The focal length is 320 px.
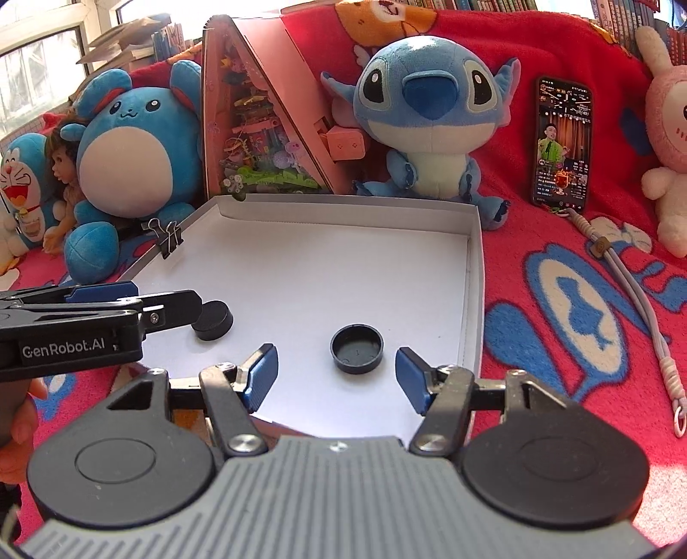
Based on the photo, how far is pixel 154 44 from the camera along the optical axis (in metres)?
0.337

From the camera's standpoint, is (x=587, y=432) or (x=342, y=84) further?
(x=342, y=84)

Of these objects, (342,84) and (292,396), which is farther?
(342,84)

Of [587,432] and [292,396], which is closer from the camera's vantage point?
[587,432]

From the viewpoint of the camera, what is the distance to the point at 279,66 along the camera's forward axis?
0.270 metres

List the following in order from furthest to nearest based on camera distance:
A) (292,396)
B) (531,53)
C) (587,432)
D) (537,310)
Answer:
(531,53) > (537,310) > (292,396) > (587,432)

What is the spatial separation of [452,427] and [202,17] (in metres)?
0.598

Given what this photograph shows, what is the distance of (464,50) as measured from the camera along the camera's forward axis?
223 millimetres

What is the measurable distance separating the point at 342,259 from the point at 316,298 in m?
0.051

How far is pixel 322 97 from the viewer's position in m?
0.331

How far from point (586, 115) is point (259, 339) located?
0.423 metres

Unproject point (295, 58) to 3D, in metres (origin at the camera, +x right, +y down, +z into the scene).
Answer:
(-0.050, -0.241, 0.298)

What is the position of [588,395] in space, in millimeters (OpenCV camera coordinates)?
(158, 77, 147)

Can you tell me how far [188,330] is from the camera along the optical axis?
0.236 meters

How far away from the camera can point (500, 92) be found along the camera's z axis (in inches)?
10.61

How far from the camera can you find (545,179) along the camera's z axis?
310 mm

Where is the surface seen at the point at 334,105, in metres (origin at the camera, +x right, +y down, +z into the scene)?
(-0.006, -0.190, 0.327)

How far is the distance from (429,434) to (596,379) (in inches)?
7.17

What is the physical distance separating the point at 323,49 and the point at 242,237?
0.817 ft

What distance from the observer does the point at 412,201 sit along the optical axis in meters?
0.285

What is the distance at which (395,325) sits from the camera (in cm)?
21.8

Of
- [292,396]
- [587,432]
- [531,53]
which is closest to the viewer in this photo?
[587,432]

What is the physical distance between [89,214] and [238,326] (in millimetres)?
315
